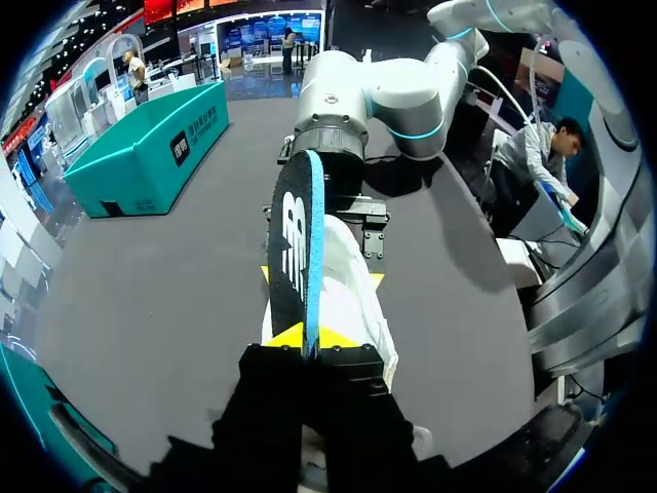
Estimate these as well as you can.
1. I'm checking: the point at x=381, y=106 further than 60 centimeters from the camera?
no
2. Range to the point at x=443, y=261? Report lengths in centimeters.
28.8 centimeters
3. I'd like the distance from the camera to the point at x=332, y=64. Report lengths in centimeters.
23.5 centimeters
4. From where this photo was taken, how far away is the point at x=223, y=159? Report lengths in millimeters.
406 millimeters
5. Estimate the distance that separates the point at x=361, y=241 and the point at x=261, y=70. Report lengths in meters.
5.520 meters
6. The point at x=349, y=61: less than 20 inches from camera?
yes
